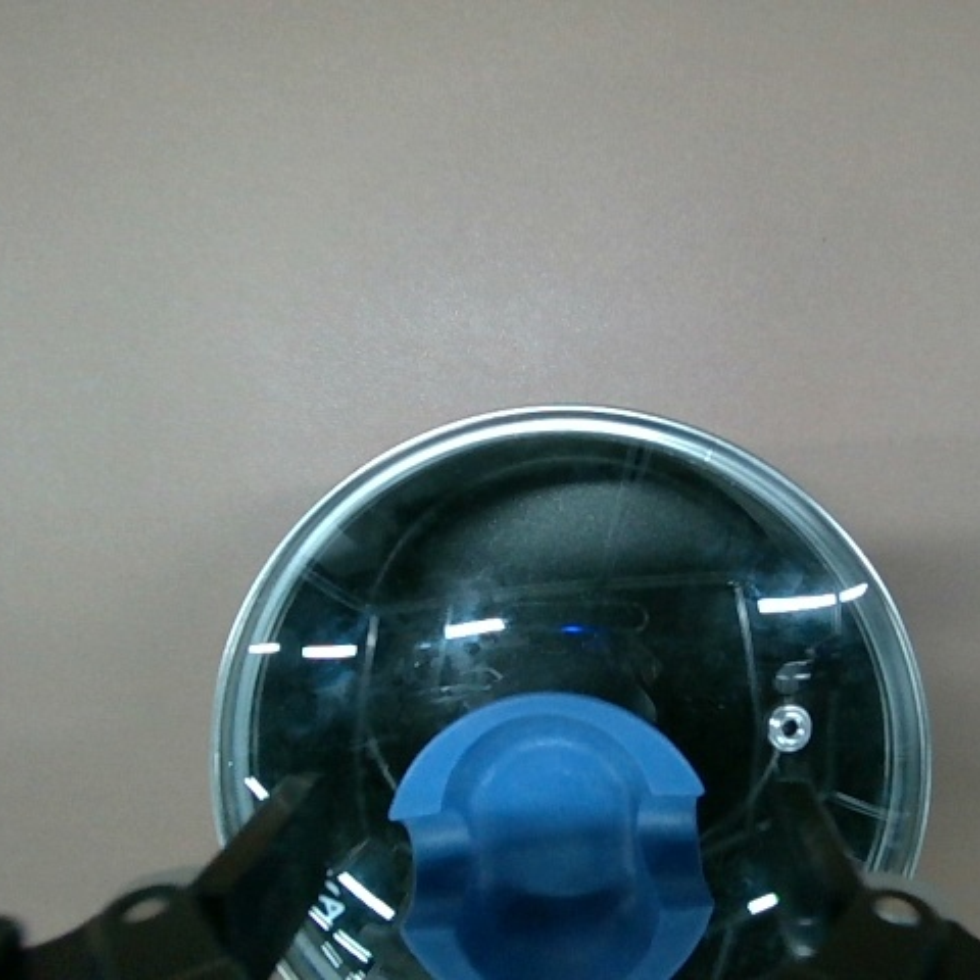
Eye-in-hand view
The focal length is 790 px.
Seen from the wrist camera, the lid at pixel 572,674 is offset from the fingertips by 0.3 cm right.
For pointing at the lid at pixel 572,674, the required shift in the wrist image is up.
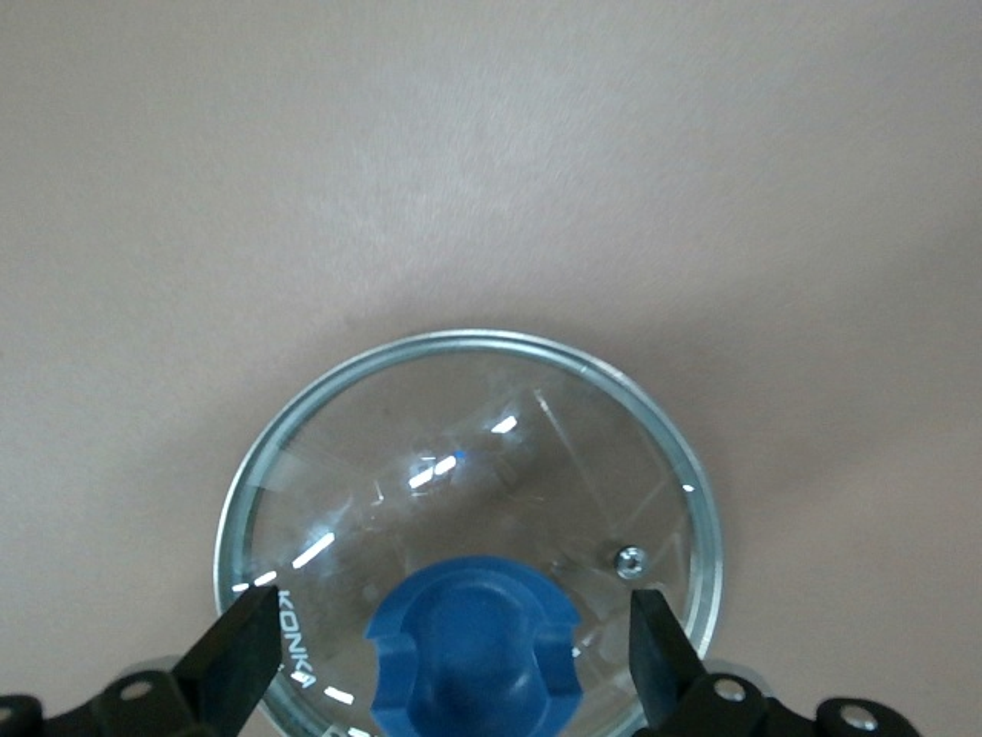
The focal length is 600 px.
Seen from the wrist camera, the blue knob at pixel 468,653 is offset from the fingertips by 0.3 cm right.
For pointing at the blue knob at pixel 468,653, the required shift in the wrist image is down.
